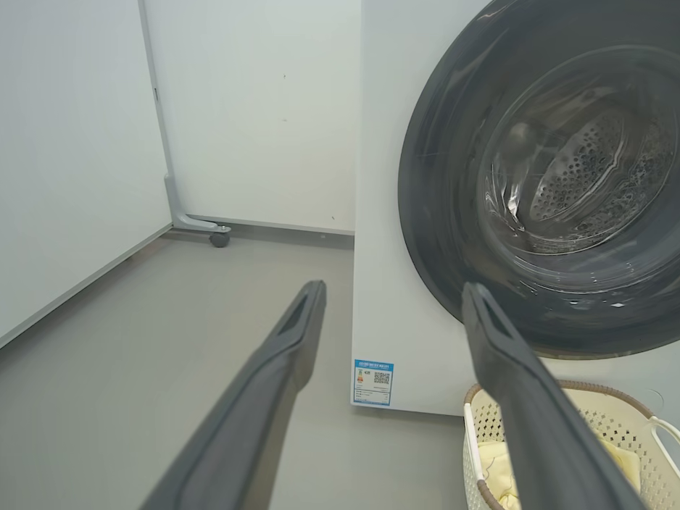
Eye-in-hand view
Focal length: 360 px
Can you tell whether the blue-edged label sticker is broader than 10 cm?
nope
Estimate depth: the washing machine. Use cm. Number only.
45.6
